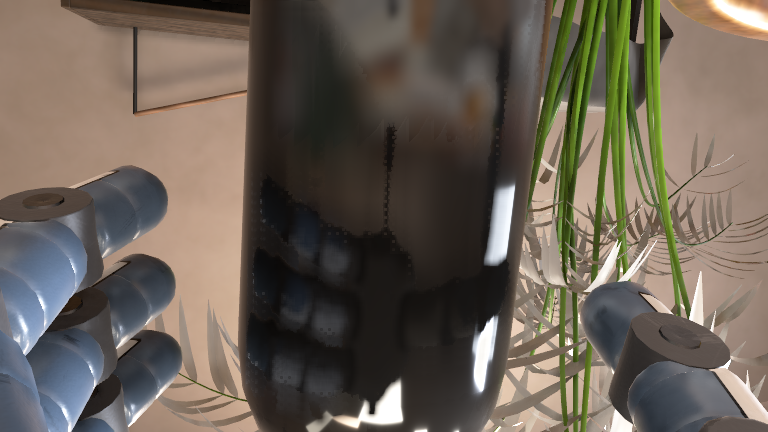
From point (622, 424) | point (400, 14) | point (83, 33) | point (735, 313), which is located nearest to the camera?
point (400, 14)

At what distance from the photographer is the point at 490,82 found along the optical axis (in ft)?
0.34

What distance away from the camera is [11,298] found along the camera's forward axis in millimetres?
74

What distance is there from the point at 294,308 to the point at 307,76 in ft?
0.16

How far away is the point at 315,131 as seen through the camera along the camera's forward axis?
0.10m

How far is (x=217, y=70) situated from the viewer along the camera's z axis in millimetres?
2248

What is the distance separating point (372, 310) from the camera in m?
0.10

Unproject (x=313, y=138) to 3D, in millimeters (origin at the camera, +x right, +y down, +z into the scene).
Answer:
(-14, -15, 103)

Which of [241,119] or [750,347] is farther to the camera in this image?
[750,347]

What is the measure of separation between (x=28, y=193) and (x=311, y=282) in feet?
0.19

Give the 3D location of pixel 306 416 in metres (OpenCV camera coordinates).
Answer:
(-0.017, 0.044, 0.113)

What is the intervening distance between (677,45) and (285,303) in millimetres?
2980

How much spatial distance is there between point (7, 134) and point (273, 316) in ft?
8.50

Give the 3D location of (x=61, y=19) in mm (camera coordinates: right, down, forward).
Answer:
(-1317, -802, 2121)

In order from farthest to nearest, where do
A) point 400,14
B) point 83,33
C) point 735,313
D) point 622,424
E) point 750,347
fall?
1. point 750,347
2. point 83,33
3. point 735,313
4. point 622,424
5. point 400,14

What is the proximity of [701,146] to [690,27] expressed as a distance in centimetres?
59.5

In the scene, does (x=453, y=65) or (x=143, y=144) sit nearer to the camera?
(x=453, y=65)

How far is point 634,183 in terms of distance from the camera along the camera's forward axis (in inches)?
104.39

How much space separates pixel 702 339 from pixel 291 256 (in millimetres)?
89

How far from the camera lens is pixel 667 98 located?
2.60m

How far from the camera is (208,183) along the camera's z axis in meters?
2.32

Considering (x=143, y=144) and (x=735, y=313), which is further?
(x=143, y=144)

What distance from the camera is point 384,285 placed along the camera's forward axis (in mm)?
104
